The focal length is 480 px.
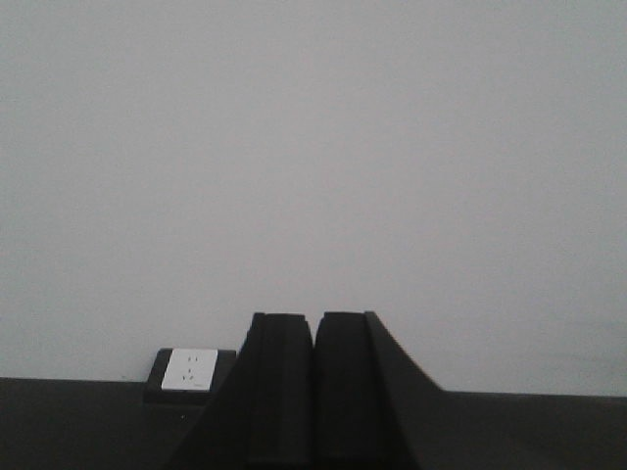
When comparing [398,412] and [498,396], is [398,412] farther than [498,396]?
No

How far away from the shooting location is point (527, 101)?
0.898 m

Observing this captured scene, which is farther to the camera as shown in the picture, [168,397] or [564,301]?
[564,301]

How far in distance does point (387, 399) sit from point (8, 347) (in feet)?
3.504

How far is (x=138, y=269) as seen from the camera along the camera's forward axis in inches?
36.39

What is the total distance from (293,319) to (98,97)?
0.920 m

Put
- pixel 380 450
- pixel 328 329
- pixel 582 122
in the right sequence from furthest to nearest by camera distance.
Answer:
pixel 582 122
pixel 328 329
pixel 380 450

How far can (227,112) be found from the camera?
901mm

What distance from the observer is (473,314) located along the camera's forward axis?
925 mm

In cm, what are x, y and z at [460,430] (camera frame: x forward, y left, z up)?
(7.4, -2.2, -3.2)

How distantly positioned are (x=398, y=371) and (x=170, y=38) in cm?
91.0

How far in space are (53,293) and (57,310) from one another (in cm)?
3.5

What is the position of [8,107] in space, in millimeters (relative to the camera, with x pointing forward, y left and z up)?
(881, 554, 205)

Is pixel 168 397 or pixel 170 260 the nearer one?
pixel 168 397

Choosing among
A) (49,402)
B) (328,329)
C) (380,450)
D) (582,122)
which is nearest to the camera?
(380,450)

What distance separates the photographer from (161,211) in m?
0.916

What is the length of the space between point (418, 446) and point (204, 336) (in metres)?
0.916

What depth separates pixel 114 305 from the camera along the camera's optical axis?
0.931m

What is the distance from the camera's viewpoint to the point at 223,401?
0.087 meters

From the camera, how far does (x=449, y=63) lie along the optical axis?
0.893 meters

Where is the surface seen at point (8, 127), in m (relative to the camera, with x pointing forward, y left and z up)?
(0.913, 0.574, 0.174)

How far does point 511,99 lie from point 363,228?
36.1cm

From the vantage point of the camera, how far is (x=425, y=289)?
0.921 metres
